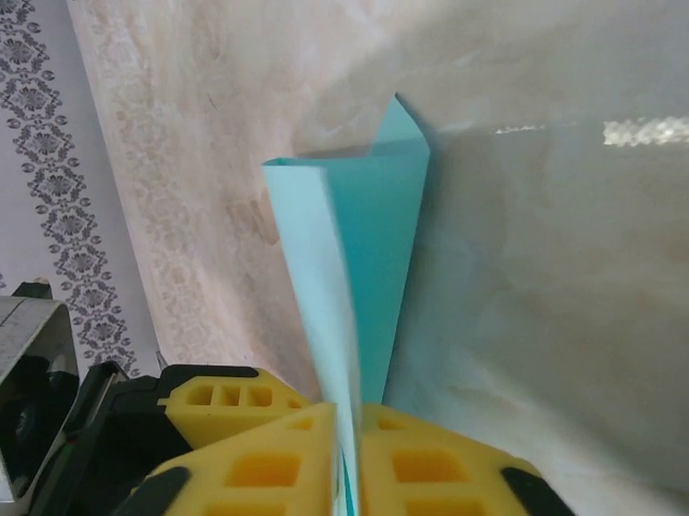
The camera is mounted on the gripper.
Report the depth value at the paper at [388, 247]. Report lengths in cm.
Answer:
11.4 centimetres
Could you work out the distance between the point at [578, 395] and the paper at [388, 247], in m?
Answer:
0.056 metres
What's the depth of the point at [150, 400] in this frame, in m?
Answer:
0.161 metres
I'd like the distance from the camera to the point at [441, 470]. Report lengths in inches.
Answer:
2.7 inches
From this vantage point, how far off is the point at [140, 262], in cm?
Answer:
57.3 centimetres
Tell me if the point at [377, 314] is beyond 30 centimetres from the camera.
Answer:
no
